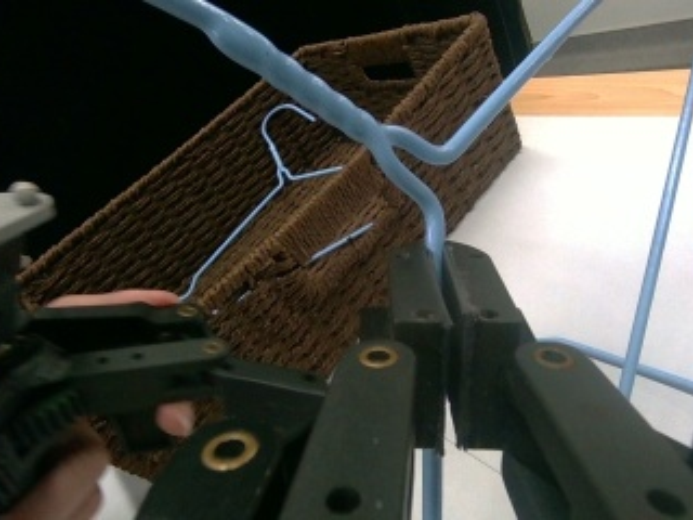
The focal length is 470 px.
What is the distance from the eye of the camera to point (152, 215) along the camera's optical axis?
0.488m

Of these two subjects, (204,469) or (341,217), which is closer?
(204,469)

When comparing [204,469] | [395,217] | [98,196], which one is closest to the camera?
[204,469]

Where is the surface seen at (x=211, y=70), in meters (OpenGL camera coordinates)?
(-0.324, 0.458, -1.169)

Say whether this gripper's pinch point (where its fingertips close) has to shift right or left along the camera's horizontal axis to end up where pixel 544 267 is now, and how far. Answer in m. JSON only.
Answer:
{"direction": "right", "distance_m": 0.114}

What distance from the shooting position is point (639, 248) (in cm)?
27.7

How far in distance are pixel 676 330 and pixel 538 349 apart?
0.719 ft

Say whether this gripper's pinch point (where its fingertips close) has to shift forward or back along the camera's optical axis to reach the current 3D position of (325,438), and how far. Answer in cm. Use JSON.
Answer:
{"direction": "back", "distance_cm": 5.6}

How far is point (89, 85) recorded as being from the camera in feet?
3.388

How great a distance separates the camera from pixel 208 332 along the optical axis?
0.615 ft

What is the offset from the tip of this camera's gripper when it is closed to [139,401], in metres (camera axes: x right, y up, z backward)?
(-0.088, -0.041, -0.052)

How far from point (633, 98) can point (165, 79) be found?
3.324ft

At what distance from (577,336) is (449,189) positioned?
0.153 metres

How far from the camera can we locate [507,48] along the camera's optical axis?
1.590 m

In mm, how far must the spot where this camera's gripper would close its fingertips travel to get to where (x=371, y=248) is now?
224

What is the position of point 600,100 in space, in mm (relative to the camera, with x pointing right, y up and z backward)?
(242, 152, -425)

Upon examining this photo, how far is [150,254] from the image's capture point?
1.627 feet

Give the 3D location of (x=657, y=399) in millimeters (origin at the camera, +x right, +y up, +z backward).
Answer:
(152, -69, -217)

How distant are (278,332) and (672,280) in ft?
0.780

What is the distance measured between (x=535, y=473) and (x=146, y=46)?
4.001 ft

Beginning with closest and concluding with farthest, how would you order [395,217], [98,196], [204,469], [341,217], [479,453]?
[204,469]
[479,453]
[341,217]
[395,217]
[98,196]

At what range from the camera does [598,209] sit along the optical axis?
12.39 inches

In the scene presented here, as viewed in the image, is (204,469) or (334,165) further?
(334,165)

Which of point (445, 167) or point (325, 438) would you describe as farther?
point (445, 167)

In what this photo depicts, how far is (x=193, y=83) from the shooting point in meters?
1.151

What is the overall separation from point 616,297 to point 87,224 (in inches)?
17.46

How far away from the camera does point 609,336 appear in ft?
0.820
